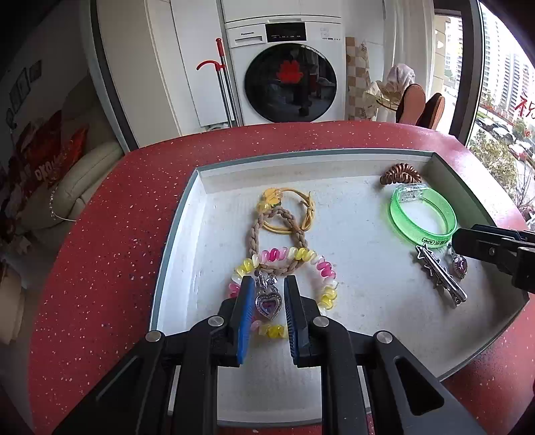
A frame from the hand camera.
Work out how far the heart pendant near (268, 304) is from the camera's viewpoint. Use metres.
0.124
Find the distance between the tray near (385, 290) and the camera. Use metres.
0.126
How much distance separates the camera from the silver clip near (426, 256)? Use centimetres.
13.0
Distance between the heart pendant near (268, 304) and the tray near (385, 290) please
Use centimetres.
8.3
